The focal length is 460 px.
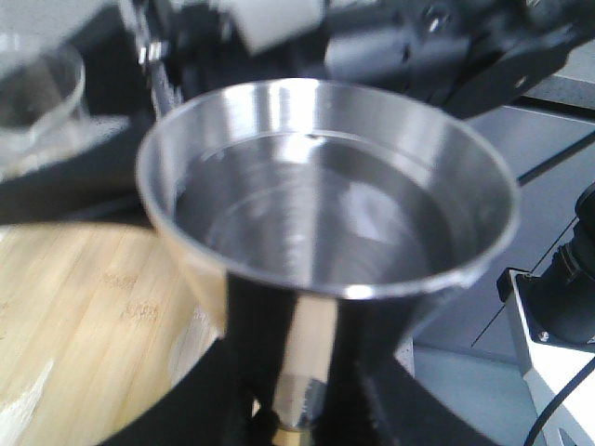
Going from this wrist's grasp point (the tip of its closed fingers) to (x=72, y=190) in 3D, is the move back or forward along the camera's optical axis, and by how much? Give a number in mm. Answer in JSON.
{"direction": "forward", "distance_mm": 57}

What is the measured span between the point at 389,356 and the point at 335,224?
0.049 m

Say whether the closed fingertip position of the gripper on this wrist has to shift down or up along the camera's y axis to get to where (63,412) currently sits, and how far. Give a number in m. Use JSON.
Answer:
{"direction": "down", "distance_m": 0.070}

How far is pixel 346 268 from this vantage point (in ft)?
0.379

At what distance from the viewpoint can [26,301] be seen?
0.877 ft

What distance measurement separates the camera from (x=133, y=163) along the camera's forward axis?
169 millimetres

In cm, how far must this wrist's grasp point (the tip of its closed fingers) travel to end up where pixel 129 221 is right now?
11.0

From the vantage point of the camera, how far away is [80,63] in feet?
0.640

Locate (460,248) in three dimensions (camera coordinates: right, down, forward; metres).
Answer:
(0.033, 0.009, 0.095)

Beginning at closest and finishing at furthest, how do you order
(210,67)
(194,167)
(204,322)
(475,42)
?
(194,167) < (210,67) < (475,42) < (204,322)

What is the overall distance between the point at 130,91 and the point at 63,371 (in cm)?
15.0

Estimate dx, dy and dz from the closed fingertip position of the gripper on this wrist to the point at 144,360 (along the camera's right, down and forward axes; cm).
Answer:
(-8.4, 5.3, 13.7)

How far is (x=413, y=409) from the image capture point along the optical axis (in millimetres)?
67

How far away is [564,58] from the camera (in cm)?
22.5

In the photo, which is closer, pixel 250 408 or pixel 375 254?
pixel 250 408

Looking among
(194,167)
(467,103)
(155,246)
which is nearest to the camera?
(194,167)

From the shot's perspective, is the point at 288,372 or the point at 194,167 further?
the point at 194,167

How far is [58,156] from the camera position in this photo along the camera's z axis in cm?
17.3

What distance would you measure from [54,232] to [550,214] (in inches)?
32.28

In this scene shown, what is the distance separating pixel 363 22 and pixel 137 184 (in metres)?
0.119

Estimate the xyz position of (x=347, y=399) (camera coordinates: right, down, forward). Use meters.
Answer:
(0.008, 0.031, 0.073)

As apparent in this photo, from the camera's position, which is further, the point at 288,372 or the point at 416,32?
the point at 416,32

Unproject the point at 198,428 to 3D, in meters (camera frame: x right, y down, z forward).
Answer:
(-0.014, 0.030, 0.063)

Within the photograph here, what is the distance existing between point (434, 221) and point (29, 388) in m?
0.230

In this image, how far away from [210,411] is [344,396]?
0.021 metres

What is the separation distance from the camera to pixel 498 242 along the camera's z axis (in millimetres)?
75

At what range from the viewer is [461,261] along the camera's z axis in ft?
0.305
